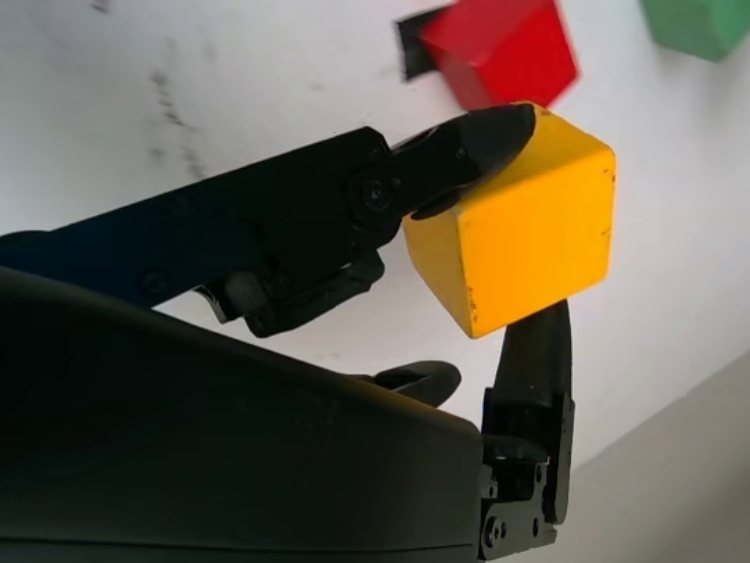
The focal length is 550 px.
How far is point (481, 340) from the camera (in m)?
0.429
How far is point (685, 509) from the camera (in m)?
0.854
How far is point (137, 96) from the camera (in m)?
0.208
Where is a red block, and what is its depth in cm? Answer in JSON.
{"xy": [506, 36], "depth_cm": 22.3}
